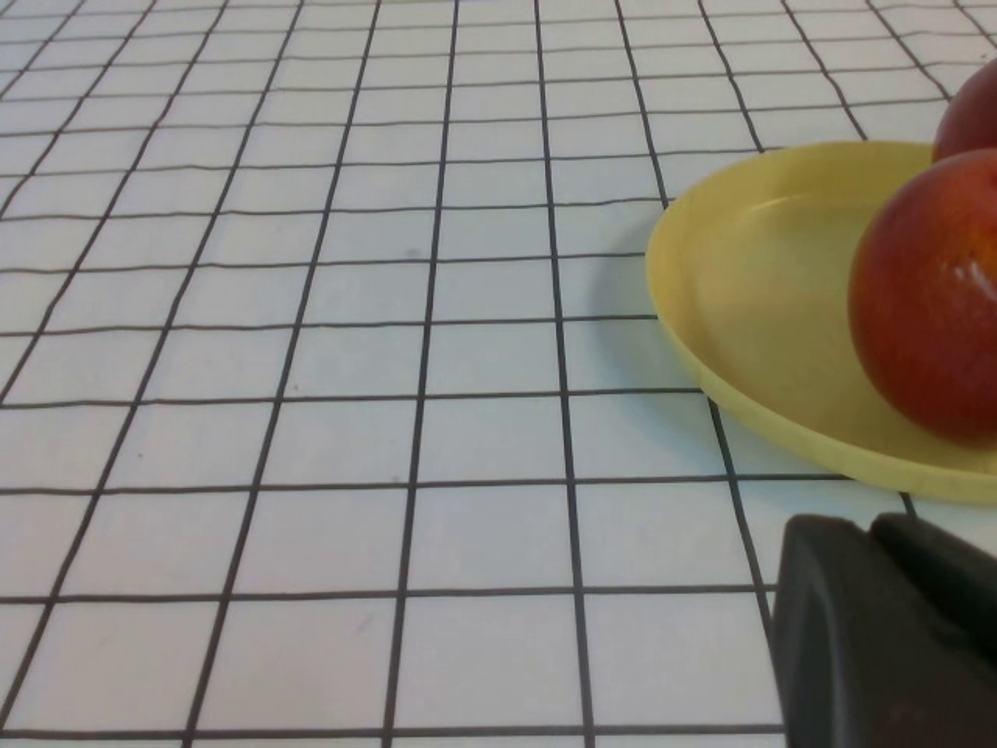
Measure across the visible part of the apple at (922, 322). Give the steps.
Actual span: about 7.0 cm
Endpoints: (922, 173), (922, 426)
Span in the image = 426 - 173 = 253 px
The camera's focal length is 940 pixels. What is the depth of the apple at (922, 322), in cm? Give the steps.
Distance = focal length * actual span / span in the image = 940 * 7.0 / 253 = 26.0 cm
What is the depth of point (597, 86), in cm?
47.5
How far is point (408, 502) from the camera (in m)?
0.28
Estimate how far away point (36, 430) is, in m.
0.31
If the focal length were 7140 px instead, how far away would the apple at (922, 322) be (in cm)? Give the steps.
Distance = focal length * actual span / span in the image = 7140 * 7.0 / 253 = 197.5 cm
